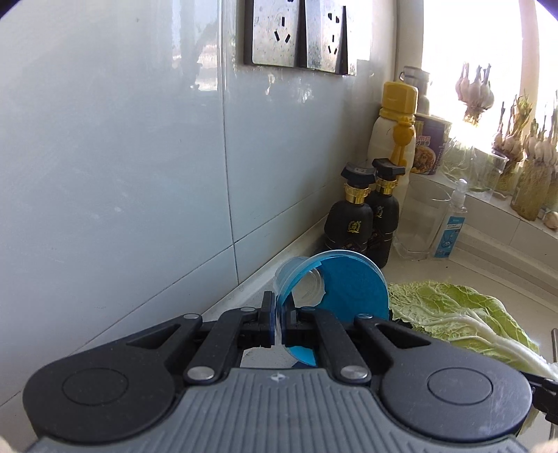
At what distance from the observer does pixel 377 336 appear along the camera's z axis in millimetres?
74

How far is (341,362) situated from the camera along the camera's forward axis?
6.2 centimetres

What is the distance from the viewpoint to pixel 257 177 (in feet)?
0.648

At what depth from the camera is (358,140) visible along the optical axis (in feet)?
1.068

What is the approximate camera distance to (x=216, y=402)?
4.8 centimetres

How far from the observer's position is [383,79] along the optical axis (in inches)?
13.08

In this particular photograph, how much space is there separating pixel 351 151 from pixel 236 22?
0.241 metres

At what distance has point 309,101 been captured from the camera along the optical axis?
0.210m

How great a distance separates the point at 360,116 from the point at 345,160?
0.068m

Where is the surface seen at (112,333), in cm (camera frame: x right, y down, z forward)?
(-10.8, 6.4, 13.5)

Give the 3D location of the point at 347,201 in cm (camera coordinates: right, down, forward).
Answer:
(7.7, -3.9, 26.5)

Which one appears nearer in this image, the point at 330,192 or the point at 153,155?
the point at 153,155

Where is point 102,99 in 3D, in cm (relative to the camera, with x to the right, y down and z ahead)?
(-8.1, -6.5, 8.7)

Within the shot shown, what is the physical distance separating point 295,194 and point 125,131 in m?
0.178

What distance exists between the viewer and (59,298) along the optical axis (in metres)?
0.099

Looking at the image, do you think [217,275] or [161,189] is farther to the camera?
[217,275]

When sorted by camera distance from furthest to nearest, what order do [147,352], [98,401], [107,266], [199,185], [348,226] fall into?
[348,226], [199,185], [107,266], [147,352], [98,401]

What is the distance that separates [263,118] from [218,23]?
0.081 meters

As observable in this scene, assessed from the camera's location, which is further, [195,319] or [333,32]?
[333,32]

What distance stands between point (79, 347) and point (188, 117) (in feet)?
0.518

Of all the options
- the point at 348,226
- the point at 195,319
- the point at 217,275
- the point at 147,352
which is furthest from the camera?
the point at 348,226

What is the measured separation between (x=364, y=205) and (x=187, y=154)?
19.3 cm

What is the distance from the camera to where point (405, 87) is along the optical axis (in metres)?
0.240
